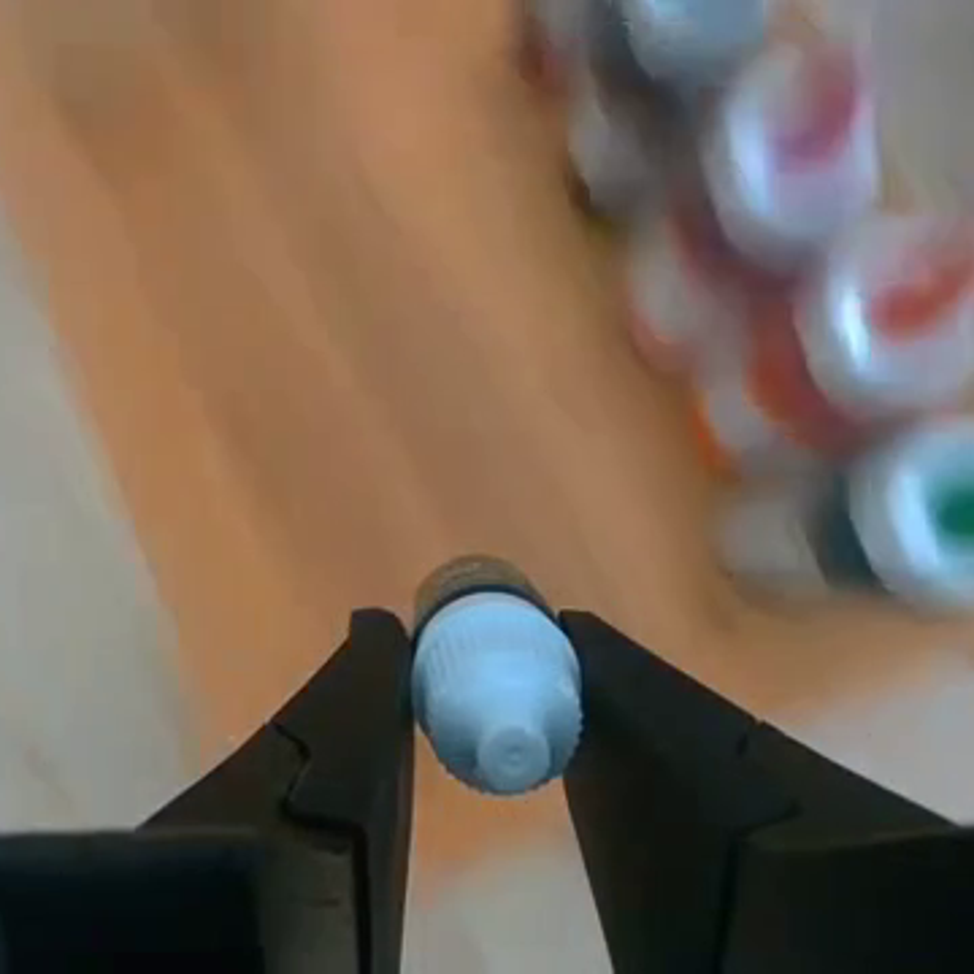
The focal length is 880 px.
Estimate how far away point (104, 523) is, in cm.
26.0
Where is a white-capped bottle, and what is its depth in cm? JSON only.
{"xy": [491, 680], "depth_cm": 8.3}
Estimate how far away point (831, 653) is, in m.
0.24
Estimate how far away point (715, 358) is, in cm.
21.0
